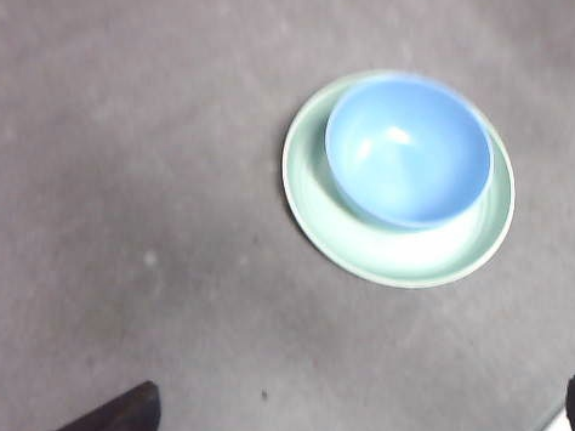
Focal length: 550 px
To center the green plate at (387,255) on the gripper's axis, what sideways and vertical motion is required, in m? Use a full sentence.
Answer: Aligning the claw with the green plate at (387,255) in the gripper's own frame takes 0.017m to the right and 0.083m down.
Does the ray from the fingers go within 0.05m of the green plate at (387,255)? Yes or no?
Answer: no
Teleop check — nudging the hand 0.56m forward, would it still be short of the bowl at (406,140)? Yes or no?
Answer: no
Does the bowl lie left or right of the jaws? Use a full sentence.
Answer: The side of the gripper that the bowl is on is the right.
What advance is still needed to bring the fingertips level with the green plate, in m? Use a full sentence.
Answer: The green plate lies ahead of the gripper tips, along the gripper axis, by 0.320m.
